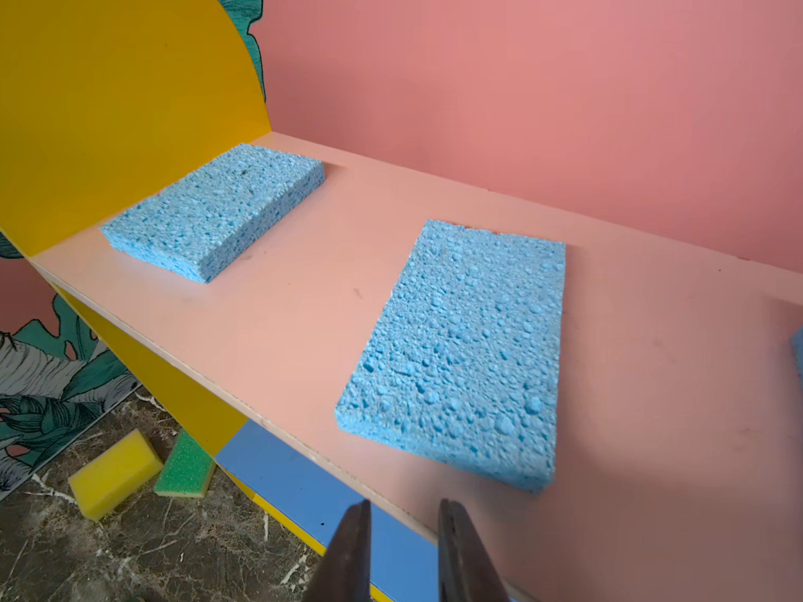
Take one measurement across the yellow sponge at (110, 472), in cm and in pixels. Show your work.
Real size ≈ 7.6 cm
Opposite edges: (98, 455), (128, 495)
Size in the image = sqrt((128 - 98)^2 + (495 - 455)^2) = 50 px
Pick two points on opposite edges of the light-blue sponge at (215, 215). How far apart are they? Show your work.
Real size ≈ 12.1 cm
Opposite edges: (144, 260), (310, 158)
Size in the image = sqrt((310 - 144)^2 + (260 - 158)^2) = 195 px
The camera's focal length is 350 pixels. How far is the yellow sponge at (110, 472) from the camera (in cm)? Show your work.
Depth = focal length * real size / size in the image = 350 * 7.6 / 50 = 53.2 cm
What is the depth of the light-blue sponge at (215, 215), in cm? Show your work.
Depth = focal length * real size / size in the image = 350 * 12.1 / 195 = 21.7 cm
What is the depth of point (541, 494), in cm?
11.8
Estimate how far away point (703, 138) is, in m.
0.333
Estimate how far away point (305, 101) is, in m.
0.544
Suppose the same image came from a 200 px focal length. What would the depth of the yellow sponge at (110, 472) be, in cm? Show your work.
Depth = focal length * real size / size in the image = 200 * 7.6 / 50 = 30.4 cm
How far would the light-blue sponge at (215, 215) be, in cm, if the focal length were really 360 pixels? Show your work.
Depth = focal length * real size / size in the image = 360 * 12.1 / 195 = 22.3 cm
